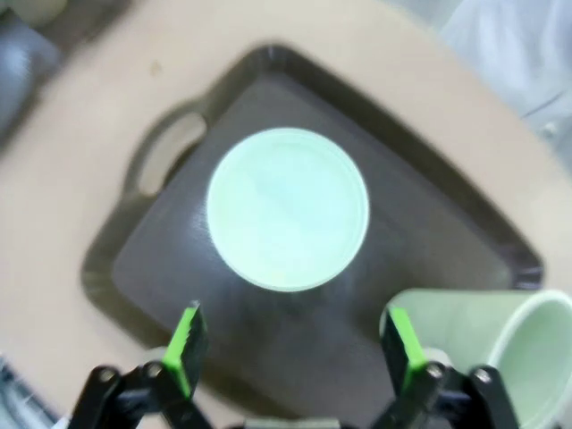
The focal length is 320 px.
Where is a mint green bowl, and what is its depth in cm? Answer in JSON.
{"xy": [288, 207], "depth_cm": 24.6}
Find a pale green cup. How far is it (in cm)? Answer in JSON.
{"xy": [500, 349], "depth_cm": 11.7}
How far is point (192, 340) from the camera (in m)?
0.115
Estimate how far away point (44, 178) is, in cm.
25.5
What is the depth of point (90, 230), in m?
0.257
